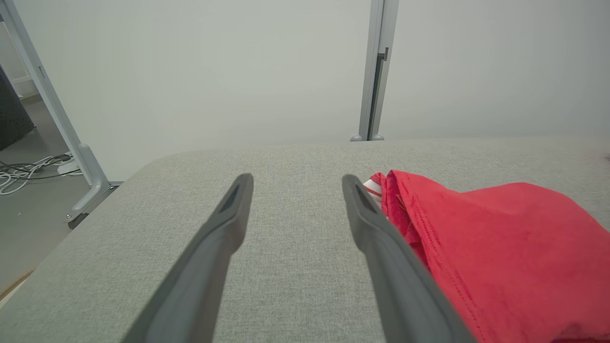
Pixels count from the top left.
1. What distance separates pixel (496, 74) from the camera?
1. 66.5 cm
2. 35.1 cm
1.
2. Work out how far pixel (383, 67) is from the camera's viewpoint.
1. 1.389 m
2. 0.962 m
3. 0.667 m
3.
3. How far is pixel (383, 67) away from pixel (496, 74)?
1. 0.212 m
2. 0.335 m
2.
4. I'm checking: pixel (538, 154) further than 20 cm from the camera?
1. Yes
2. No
1.
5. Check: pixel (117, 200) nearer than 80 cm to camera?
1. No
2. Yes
2.
